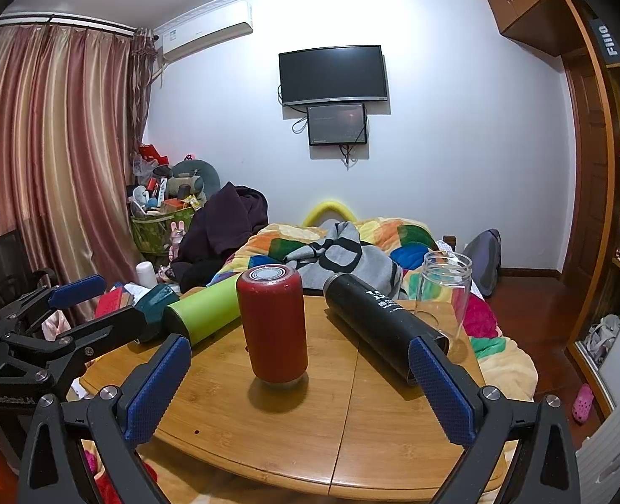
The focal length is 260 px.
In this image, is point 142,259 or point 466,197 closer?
point 466,197

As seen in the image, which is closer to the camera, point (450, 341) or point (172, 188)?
point (450, 341)

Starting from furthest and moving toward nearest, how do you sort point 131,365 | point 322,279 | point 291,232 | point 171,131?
point 171,131
point 291,232
point 322,279
point 131,365

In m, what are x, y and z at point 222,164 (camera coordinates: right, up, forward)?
(-0.713, 0.728, 1.976)

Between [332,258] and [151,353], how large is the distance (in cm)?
49.1

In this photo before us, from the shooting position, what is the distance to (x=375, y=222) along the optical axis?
1.160 m

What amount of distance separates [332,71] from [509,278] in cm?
221.6

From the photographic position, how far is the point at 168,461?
0.173 metres

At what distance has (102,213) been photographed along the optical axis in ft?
4.765

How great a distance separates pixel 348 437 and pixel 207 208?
1.115 metres

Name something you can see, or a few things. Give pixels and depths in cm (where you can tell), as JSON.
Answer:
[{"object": "clear glass jar", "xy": [444, 292]}, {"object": "black bottle", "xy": [383, 322], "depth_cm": 27.8}]

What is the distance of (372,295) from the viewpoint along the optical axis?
32.2 cm

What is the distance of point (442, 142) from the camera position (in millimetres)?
1579

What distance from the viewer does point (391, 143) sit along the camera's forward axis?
1672mm

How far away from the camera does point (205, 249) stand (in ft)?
3.627

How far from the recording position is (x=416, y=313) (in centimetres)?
29.8

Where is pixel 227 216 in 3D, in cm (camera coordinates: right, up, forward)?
(-36.3, 15.9, 110.1)

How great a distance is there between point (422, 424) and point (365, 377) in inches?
3.55
